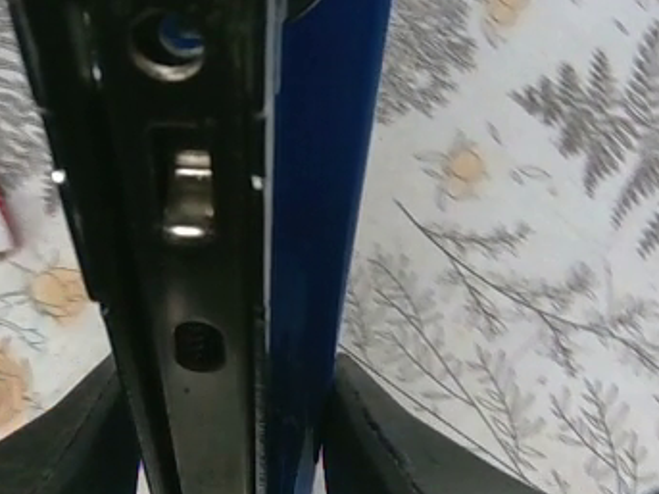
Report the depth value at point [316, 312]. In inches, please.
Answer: Approx. 4.1 inches
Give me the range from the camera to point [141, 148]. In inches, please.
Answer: Approx. 2.4 inches
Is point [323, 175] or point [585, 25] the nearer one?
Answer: Point [323, 175]
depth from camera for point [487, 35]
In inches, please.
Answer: Approx. 10.1 inches
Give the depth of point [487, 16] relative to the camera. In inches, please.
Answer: Approx. 10.1 inches
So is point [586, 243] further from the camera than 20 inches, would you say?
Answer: No
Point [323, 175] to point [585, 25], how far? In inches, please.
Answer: Approx. 7.9 inches
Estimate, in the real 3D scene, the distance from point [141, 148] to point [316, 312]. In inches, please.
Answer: Approx. 1.9 inches
